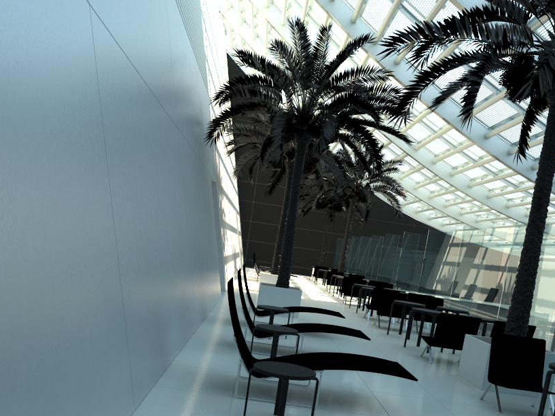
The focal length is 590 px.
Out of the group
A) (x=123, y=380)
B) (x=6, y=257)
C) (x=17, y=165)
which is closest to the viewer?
(x=6, y=257)

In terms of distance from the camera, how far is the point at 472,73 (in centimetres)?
779

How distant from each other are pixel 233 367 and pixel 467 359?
3784 millimetres

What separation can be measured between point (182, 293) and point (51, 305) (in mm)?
5302

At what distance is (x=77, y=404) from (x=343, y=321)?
11.5 meters

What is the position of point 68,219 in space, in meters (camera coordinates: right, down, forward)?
(-1.31, 0.07, 3.75)

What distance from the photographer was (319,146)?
1268 centimetres

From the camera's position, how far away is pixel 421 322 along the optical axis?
11.7 metres

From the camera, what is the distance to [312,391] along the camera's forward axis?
649 cm

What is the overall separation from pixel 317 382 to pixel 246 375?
6.53 ft

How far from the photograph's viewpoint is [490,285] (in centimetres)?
1289

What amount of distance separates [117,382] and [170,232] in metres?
3.72

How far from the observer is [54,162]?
3.64 metres

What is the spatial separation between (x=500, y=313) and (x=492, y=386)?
3166 millimetres

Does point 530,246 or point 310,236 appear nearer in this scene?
point 530,246

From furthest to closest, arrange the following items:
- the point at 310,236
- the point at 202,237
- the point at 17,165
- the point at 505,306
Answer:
the point at 310,236 → the point at 202,237 → the point at 505,306 → the point at 17,165

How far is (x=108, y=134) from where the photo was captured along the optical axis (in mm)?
5117

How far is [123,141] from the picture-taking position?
5701 mm

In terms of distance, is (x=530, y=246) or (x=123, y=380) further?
(x=530, y=246)

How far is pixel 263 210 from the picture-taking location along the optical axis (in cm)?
3905

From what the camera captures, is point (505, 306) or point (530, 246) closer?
point (530, 246)

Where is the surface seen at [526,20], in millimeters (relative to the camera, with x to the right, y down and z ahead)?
(3351, -2462, 8724)

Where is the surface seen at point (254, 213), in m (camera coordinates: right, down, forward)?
(-1.50, 0.40, 39.03)
